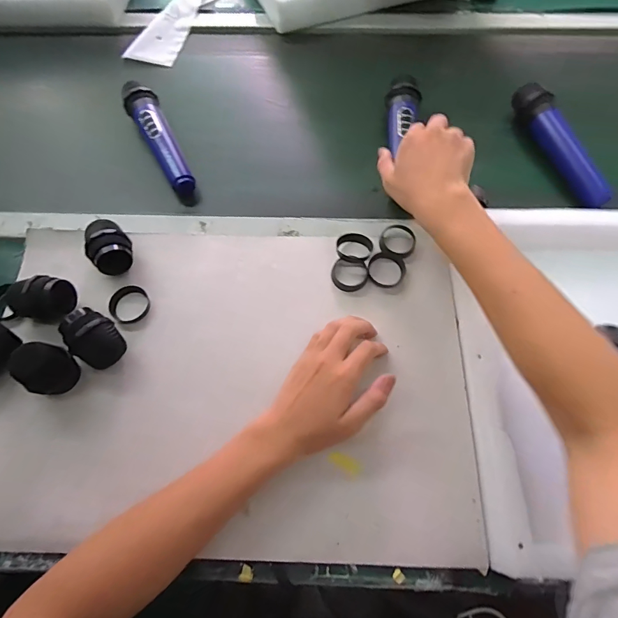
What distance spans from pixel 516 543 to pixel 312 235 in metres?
0.37

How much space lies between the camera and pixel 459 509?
365 mm

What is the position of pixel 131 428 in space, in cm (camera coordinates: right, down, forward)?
(-18.6, 12.5, 41.4)

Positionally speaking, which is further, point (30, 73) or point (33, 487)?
point (30, 73)

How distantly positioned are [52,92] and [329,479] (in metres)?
1.09

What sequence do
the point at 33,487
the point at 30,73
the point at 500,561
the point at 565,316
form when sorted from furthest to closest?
the point at 30,73 → the point at 33,487 → the point at 500,561 → the point at 565,316

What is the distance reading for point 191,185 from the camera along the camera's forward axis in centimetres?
52.5

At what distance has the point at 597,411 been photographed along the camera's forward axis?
10.31 inches

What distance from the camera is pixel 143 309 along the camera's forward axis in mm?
449

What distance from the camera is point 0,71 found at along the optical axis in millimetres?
825

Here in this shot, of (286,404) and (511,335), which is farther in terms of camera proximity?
(286,404)

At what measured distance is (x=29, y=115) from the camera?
926mm

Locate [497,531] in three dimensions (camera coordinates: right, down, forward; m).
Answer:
(0.161, 0.190, 0.339)

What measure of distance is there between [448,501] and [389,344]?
0.16 m

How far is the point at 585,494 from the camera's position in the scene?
25.6 centimetres

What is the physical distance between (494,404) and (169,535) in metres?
0.30

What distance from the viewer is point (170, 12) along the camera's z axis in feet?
2.24

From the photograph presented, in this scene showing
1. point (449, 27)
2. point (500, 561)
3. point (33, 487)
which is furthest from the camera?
point (449, 27)

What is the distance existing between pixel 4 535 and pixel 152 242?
12.77 inches

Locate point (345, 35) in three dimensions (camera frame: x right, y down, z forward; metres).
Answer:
(0.062, -0.467, 0.676)

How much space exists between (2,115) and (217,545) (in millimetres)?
1009

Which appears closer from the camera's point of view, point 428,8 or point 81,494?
point 81,494

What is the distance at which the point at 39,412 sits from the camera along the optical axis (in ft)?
1.36
